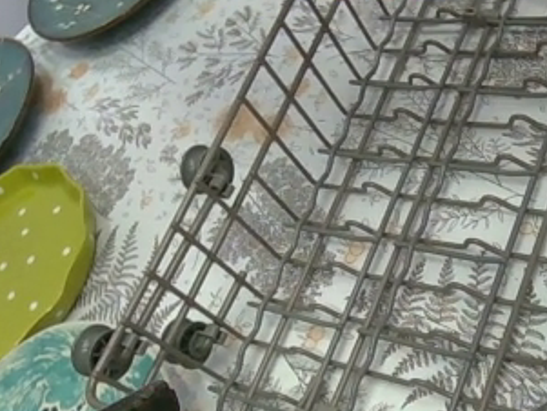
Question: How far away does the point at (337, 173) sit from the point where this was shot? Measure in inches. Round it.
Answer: Roughly 19 inches.

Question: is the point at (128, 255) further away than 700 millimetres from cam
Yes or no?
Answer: No.

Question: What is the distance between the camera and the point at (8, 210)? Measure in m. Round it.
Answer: Roughly 0.66 metres.

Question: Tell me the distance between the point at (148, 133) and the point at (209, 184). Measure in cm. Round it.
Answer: Roughly 22 centimetres.

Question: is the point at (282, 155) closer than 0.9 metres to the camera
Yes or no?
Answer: Yes.

